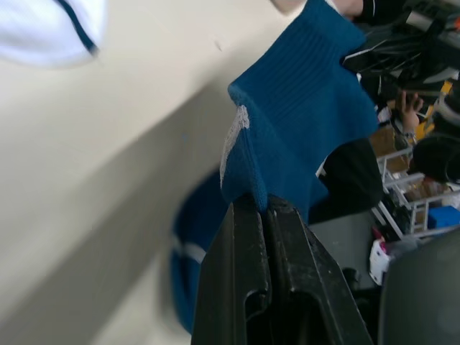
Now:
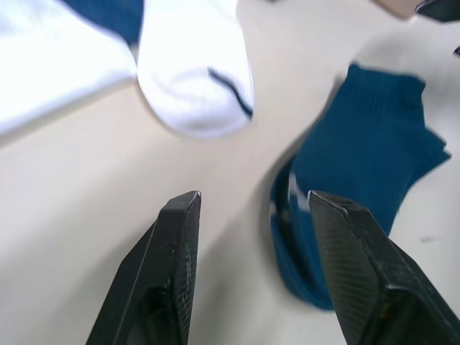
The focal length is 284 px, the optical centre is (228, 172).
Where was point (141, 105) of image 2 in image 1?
out of view
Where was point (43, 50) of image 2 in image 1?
out of view
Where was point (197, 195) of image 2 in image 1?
on the gripper
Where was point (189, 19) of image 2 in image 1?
out of view
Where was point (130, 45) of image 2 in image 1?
out of view
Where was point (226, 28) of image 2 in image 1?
out of view
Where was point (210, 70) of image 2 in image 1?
out of view
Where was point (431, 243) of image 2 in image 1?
hidden
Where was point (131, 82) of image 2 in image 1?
out of view
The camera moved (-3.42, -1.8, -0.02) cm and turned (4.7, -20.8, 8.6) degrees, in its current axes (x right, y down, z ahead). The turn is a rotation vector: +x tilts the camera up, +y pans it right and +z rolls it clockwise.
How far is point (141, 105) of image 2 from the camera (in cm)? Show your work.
In image 1: out of view, so can't triangulate
Depth by eye ≈ 18.3 cm
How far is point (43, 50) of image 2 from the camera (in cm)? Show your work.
In image 1: out of view, so can't triangulate
Depth by eye ≈ 15.9 cm
